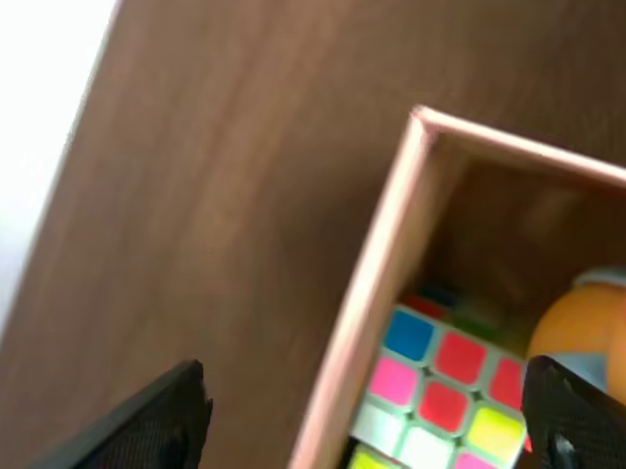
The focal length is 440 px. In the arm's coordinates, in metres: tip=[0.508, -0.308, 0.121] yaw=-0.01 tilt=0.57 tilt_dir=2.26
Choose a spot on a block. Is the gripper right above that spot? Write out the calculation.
Block: at (409, 334)
Spot straight below the gripper: (436, 316)
Gap right in the image ≈ -0.009 m
Gap up in the image ≈ -0.007 m
Image right, in the arm's axes = (cos(yaw), sin(yaw)) = (cos(-0.01), sin(-0.01)) = (1.000, -0.010)
Image up, in the arm's axes = (-sin(yaw), cos(yaw)) = (0.010, 1.000)
Move = gap right × image right + gap up × image up = -0.009 × (1.000, -0.010) + (-0.007) × (0.010, 1.000) = (-0.009, -0.007) m
Target = tip + move = (0.508, -0.308) + (-0.009, -0.007) = (0.499, -0.315) m
Length of the move = √((-0.009)² + (-0.007)²) = 0.011 m
Lined up (within 0.02 m)? 0.011 < 0.02, so yes
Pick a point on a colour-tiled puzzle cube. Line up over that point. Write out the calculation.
Colour-tiled puzzle cube: at (439, 416)
Spot straight below the gripper: (436, 316)
Gap right in the image ≈ 0.002 m
Gap up in the image ≈ -0.035 m
Image right, in the arm's axes = (cos(yaw), sin(yaw)) = (cos(-0.01), sin(-0.01)) = (1.000, -0.010)
Image up, in the arm's axes = (-sin(yaw), cos(yaw)) = (0.010, 1.000)
Move = gap right × image right + gap up × image up = 0.002 × (1.000, -0.010) + (-0.035) × (0.010, 1.000) = (0.002, -0.035) m
Target = tip + move = (0.508, -0.308) + (0.002, -0.035) = (0.510, -0.343) m
Length of the move = √(0.002² + (-0.035)²) = 0.035 m
Lined up before moving (within 0.02 m)? 0.035 ≥ 0.02, so no
